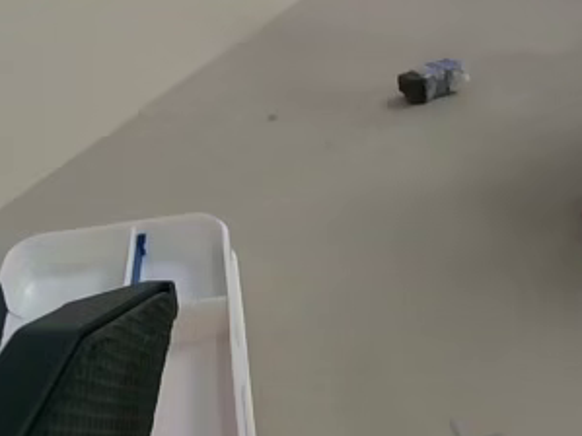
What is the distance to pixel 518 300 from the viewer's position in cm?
28.0

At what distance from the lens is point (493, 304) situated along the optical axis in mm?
278

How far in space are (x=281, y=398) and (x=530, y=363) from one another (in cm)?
8.4

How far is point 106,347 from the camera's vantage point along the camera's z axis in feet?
0.268

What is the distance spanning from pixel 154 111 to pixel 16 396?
0.406 meters

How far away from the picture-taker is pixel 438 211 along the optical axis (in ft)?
1.116

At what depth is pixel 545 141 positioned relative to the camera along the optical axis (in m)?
0.393

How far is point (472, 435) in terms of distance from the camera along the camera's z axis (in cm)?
22.7

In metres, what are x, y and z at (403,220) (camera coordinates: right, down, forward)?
(0.050, 0.001, 0.336)

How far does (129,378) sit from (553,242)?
0.846 ft

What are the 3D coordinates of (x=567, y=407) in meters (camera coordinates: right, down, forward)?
(0.088, 0.060, 0.234)

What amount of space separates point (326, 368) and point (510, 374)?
0.202ft

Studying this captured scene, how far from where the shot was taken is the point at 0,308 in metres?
0.307

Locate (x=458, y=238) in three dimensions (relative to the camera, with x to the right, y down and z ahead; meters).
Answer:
(0.070, 0.009, 0.319)

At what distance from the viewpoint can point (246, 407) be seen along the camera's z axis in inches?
8.63

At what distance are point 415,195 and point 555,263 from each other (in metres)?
0.079

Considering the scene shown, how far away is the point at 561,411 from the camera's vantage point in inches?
9.15
